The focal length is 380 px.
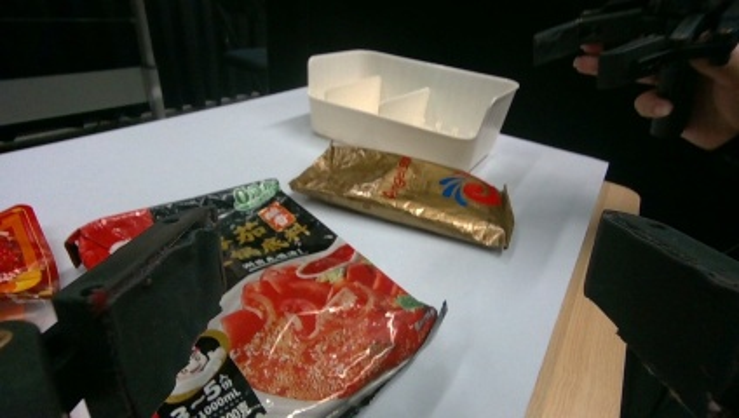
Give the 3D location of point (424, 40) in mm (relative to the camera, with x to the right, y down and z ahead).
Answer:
(105, -323, 722)

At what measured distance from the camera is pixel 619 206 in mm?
439

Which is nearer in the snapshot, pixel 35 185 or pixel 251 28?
pixel 35 185

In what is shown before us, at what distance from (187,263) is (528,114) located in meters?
0.62

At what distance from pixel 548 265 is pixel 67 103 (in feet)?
5.97

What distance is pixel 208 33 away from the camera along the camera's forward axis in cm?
231.9

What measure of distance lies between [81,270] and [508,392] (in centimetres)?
27.3

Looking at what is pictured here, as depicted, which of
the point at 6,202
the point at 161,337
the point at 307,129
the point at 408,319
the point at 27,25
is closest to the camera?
the point at 161,337

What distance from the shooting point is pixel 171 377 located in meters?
0.07

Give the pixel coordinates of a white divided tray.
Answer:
(436, 131)

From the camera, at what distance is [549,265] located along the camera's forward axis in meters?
0.30

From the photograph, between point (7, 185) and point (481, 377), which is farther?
point (7, 185)

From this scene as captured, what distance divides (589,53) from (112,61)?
2.04 meters

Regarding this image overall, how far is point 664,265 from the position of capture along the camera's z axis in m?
0.07

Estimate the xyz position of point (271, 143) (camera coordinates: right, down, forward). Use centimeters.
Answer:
(-11.9, -7.9, 45.6)

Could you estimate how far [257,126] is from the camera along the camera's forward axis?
0.50 m

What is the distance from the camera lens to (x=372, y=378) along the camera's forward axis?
169 millimetres

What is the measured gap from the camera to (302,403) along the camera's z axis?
0.15 metres
